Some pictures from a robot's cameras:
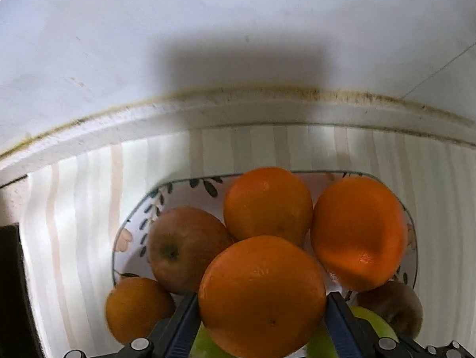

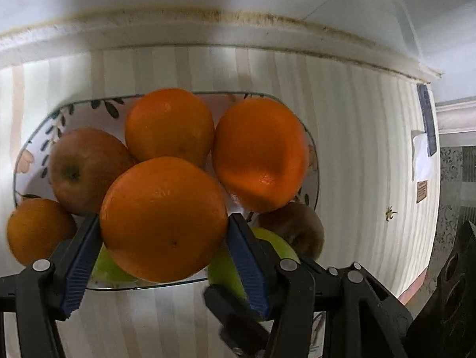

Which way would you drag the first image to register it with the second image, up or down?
up

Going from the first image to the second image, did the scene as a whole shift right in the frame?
no

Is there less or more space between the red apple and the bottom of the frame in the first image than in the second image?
less

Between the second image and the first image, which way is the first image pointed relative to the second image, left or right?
left

